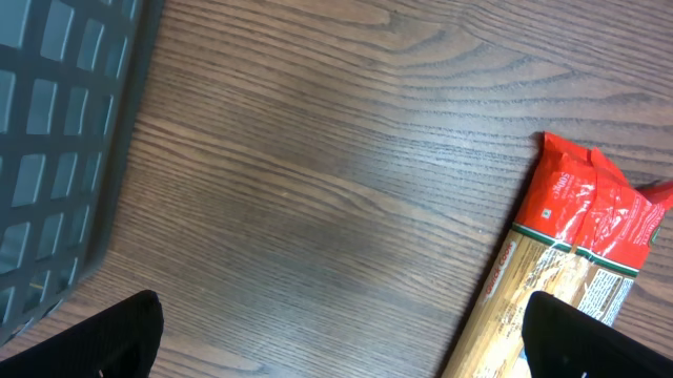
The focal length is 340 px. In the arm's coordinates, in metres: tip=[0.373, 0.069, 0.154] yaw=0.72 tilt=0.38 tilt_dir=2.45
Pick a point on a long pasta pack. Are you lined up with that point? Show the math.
Long pasta pack: pixel (580, 237)
Where the gripper would land: (350, 218)
Offset right in the image ≈ 0.149 m
Offset up in the image ≈ -0.004 m
Image right, in the arm's axes = (cos(yaw), sin(yaw)) = (cos(0.72), sin(0.72)) = (0.752, 0.659)
Image up, in the arm's axes = (-sin(yaw), cos(yaw)) = (-0.659, 0.752)
Move = offset right * image right + offset up * image up = 0.149 * (0.752, 0.659) + (-0.004) * (-0.659, 0.752) = (0.115, 0.095) m
Target = tip + move = (0.373, 0.069) + (0.115, 0.095) = (0.488, 0.164) m
Length of the move = sqrt(0.115^2 + 0.095^2) = 0.149 m
Lined up (within 0.02 m)? 0.149 >= 0.02, so no
